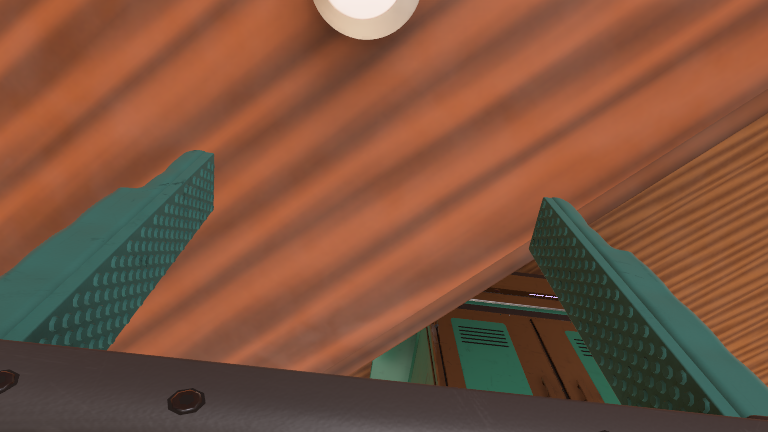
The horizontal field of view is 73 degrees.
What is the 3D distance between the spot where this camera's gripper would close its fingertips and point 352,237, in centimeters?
12.9

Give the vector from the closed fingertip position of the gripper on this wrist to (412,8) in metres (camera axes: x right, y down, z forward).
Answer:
(0.016, -0.095, 0.043)

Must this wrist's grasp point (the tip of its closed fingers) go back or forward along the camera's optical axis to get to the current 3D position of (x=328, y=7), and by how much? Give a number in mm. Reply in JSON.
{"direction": "forward", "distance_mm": 26}

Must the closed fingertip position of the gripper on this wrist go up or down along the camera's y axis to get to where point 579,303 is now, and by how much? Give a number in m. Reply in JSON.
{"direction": "down", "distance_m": 0.033}

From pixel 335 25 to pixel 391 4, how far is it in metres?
0.06

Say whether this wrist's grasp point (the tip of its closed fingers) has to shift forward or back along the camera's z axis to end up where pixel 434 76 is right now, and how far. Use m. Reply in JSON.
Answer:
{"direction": "forward", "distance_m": 0.088}

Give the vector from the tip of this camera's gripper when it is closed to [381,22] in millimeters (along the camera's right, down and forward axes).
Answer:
(1, -82, 27)

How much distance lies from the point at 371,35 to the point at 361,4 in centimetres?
5.7

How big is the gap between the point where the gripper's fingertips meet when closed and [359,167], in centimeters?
11.2

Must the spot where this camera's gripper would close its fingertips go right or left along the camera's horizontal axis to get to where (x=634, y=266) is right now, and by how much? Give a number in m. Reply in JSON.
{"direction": "right", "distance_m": 0.077}

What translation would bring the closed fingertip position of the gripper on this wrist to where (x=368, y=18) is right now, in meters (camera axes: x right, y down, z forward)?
(-0.004, -0.071, -0.008)

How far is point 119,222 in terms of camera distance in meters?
0.14

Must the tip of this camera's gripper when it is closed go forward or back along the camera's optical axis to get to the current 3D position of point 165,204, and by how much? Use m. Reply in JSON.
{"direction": "back", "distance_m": 0.055}

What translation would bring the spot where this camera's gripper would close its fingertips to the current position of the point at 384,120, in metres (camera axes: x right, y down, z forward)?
(0.003, -0.051, 0.098)

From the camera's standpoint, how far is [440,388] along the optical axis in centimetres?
7.8

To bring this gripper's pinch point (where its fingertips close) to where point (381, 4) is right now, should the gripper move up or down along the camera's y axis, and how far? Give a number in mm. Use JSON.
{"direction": "up", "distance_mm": 75}

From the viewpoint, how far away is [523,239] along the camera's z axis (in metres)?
0.34

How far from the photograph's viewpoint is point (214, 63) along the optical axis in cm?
29.3

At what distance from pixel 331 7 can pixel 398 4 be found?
3.0cm

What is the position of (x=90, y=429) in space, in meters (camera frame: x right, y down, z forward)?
(-0.035, 0.026, 0.063)
